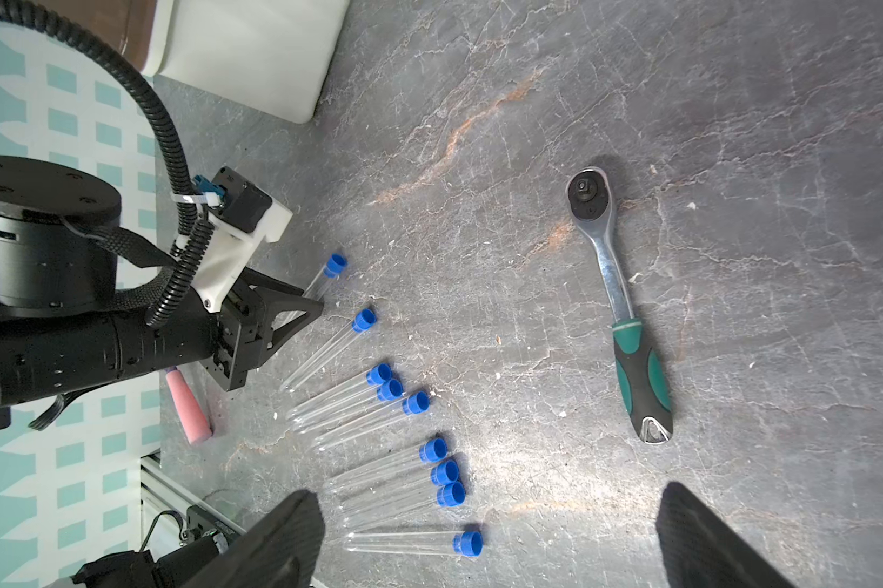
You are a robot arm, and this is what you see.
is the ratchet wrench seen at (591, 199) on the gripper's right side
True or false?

True.

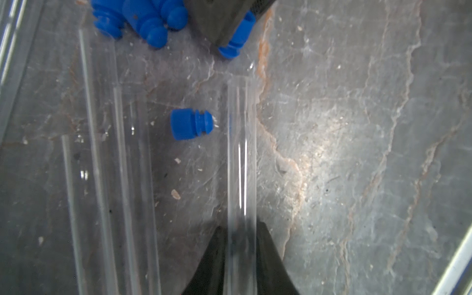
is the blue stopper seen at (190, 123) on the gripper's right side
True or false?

False.

